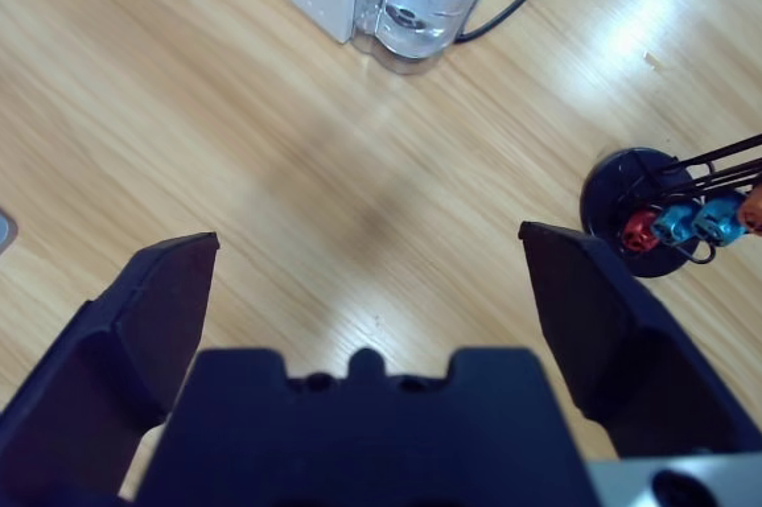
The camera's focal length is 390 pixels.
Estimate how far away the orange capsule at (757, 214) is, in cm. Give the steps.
Actual size ≈ 2.7 cm
Edge pixels: (757, 185), (757, 234)
Size in pixels = 234 − 185 = 49 px
Distance from the camera = focal length × actual size / size in pixels = 390 × 2.7 / 49 = 21.5 cm
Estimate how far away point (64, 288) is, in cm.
28.5
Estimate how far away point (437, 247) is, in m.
0.318
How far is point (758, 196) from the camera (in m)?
0.209
